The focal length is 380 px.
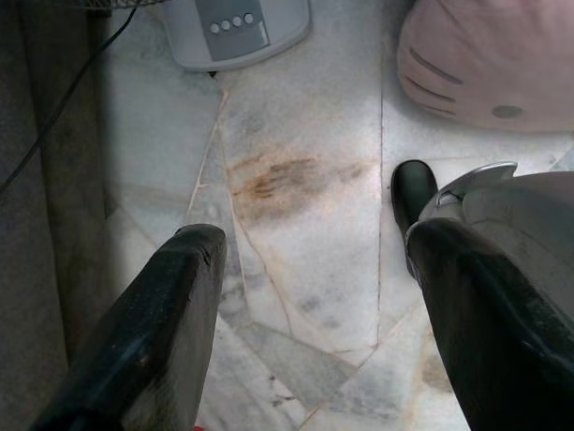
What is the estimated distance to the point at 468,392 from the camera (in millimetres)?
73

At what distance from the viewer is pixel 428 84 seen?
1.583ft

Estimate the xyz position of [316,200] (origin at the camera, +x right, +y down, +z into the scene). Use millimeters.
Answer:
(50, -26, 639)

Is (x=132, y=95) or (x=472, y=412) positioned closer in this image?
(x=472, y=412)

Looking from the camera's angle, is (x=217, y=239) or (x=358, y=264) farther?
(x=358, y=264)

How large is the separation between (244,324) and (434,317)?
0.636 meters

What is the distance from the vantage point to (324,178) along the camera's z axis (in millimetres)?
633

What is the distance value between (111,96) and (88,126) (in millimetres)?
138

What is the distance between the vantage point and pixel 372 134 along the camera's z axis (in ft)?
1.996

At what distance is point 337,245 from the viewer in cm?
64.0

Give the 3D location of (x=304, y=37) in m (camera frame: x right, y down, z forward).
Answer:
(0.028, -0.283, 0.601)

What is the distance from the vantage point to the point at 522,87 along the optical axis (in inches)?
15.83

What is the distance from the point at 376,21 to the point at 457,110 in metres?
0.201

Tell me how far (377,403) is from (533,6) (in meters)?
0.608

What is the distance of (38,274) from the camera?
1.484 feet

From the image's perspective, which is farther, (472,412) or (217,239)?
(217,239)

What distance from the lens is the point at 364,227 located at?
2.060 ft

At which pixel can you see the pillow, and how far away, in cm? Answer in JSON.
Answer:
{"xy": [493, 56], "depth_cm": 38.2}
